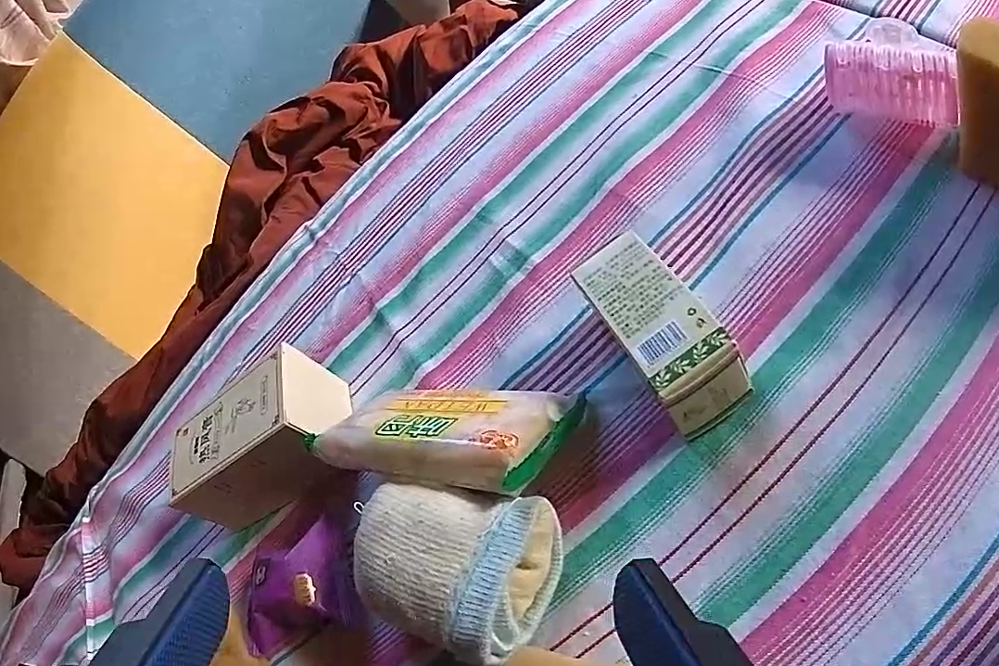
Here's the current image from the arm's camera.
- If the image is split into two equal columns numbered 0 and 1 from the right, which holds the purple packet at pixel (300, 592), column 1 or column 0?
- column 1
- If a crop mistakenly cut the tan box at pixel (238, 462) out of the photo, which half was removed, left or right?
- left
